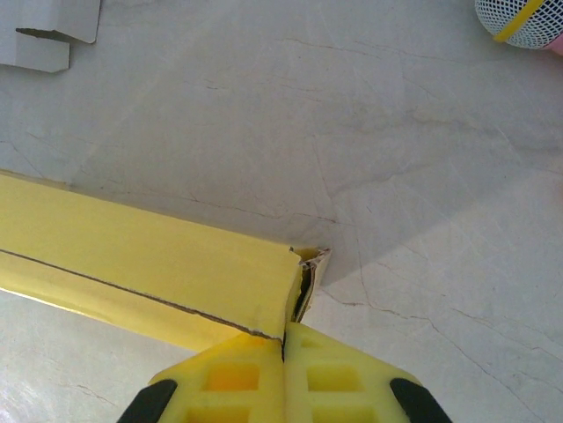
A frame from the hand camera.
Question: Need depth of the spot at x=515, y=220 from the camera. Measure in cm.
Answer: Approx. 20.4cm

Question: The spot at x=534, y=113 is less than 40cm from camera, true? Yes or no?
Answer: Yes

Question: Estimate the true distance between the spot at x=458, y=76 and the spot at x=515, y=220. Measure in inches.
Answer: Approx. 3.7in

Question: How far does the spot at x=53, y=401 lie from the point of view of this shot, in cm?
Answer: Approx. 25.7cm

